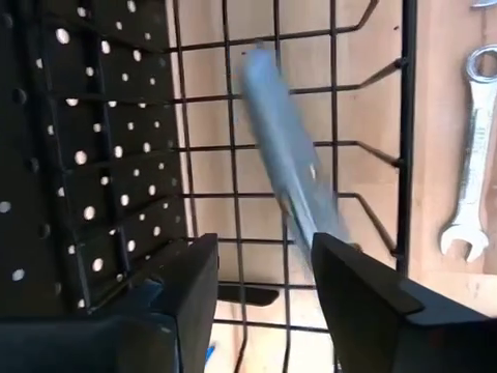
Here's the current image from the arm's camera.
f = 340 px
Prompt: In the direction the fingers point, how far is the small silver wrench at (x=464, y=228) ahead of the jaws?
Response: 8.3 centimetres

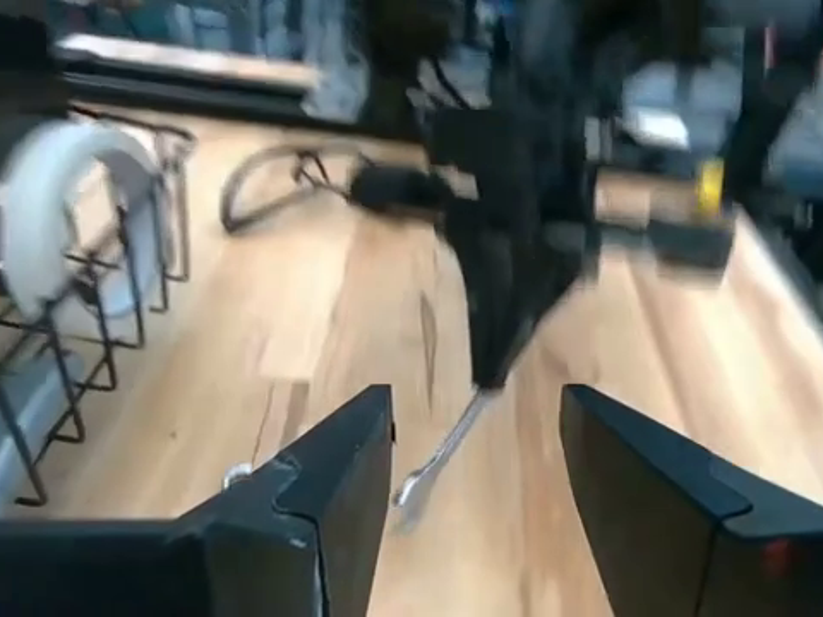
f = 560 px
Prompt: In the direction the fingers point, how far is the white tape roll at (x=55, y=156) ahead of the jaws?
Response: 14.9 centimetres

